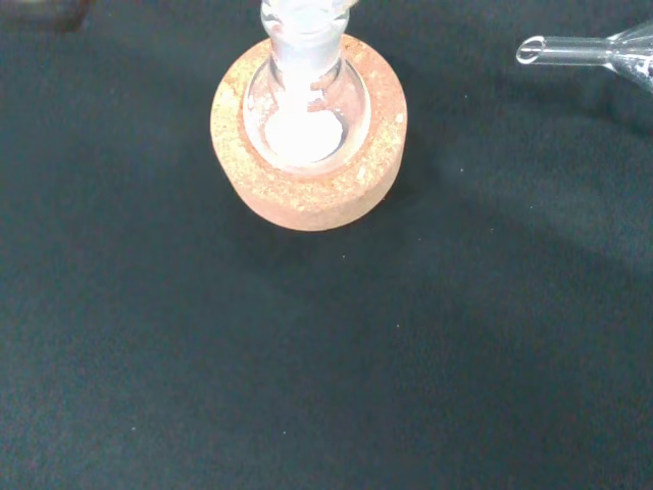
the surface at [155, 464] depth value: 24.5cm
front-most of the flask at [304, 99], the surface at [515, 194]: the flask at [304, 99]
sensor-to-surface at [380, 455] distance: 24.3cm
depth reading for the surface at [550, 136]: 27.5cm
